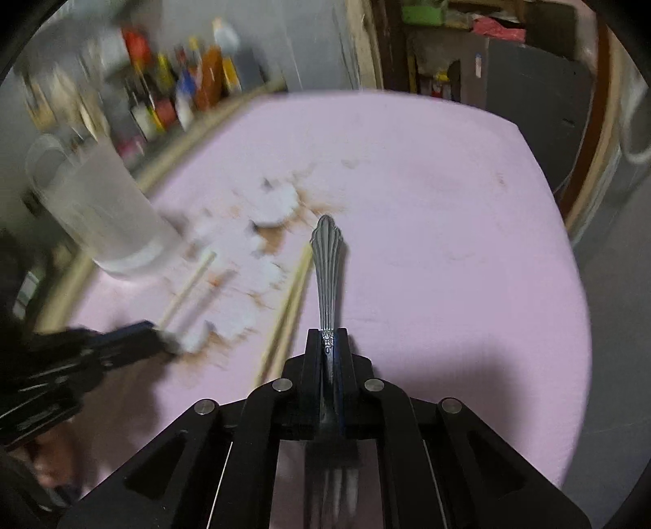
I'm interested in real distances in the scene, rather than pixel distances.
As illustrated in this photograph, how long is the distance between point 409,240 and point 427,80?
5.551ft

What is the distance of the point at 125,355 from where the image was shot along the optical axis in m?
0.101

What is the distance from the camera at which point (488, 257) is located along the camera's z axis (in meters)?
0.132

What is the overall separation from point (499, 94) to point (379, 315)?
0.988 meters

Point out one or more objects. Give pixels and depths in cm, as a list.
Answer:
- metal fork (327,276): 14.2 cm

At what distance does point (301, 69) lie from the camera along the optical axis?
1.649 feet

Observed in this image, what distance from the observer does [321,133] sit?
0.259 meters

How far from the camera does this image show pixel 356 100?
0.304m

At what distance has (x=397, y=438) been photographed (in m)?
0.052

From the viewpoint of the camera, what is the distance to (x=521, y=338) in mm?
100

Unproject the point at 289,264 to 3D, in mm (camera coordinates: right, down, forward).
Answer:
(-22, -5, 165)

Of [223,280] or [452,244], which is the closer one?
[452,244]

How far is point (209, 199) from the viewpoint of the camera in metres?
0.237

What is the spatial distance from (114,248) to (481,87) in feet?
3.735

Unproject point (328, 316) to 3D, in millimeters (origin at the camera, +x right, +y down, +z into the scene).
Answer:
(3, 23, 130)

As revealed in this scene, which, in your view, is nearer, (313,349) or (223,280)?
(313,349)

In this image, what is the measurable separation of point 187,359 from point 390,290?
5.30 inches

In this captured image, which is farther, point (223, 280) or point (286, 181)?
point (286, 181)
